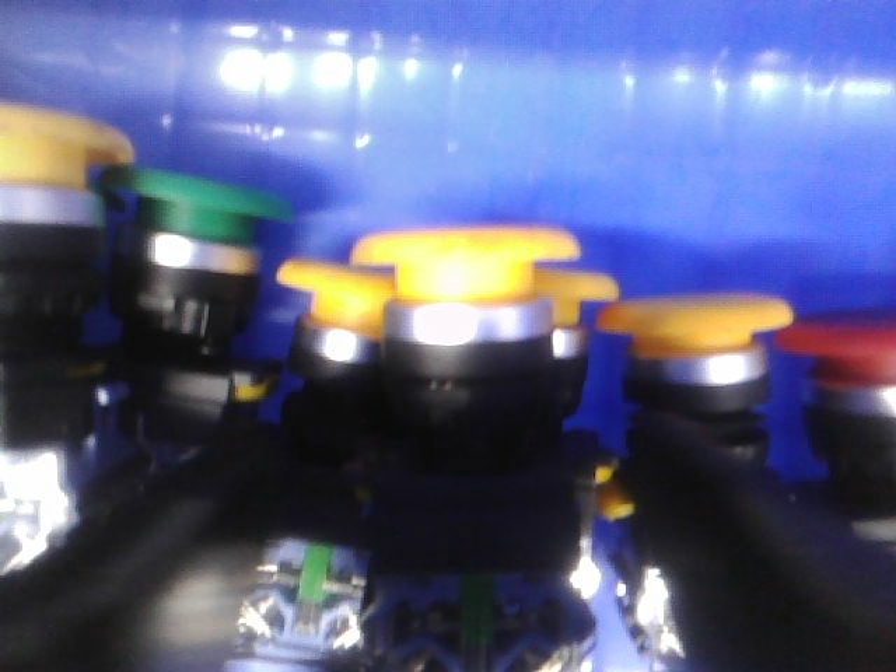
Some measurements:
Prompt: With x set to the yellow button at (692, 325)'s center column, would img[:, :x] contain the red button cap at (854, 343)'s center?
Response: No

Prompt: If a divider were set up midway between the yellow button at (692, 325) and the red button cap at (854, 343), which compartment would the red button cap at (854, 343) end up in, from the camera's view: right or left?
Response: Right

